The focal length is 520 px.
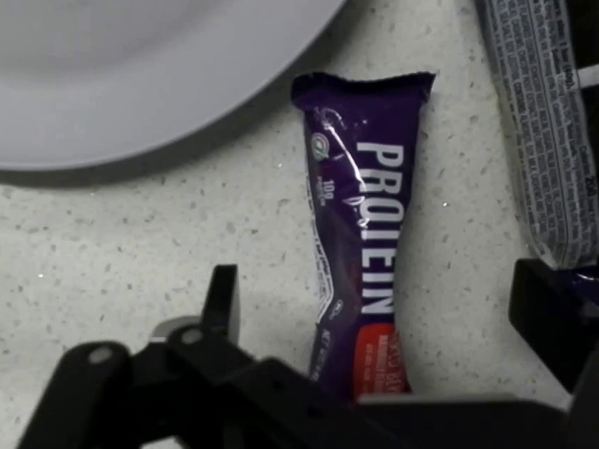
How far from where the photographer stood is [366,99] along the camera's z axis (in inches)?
6.83

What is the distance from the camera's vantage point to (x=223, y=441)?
100mm

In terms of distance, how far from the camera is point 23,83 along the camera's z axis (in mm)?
180

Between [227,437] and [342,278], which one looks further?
[342,278]

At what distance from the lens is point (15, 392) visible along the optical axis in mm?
206

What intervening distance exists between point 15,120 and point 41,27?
3.4 centimetres

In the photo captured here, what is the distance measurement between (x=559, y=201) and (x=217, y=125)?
122 mm

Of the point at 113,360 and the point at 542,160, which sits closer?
the point at 113,360

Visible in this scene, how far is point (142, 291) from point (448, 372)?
0.12 m

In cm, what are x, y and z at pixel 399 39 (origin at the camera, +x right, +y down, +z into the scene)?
(3.5, -6.5, 18.8)

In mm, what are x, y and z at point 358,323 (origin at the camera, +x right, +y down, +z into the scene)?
(19, 32, 168)

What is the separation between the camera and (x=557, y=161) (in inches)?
7.12

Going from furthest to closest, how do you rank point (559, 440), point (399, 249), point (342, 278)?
1. point (399, 249)
2. point (342, 278)
3. point (559, 440)

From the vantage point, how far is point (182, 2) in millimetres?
181

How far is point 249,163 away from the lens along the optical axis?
19.4cm

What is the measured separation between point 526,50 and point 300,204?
0.09m

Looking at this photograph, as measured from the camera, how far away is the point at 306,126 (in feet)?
0.59

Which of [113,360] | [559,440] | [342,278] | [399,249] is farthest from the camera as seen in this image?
[399,249]

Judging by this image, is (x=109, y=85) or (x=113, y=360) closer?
(x=113, y=360)

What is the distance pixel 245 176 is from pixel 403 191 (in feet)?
0.19

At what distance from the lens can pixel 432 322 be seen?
0.676 feet

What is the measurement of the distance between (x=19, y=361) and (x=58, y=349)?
0.02m

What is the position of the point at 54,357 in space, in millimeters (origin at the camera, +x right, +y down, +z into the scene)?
(-98, 53, 204)
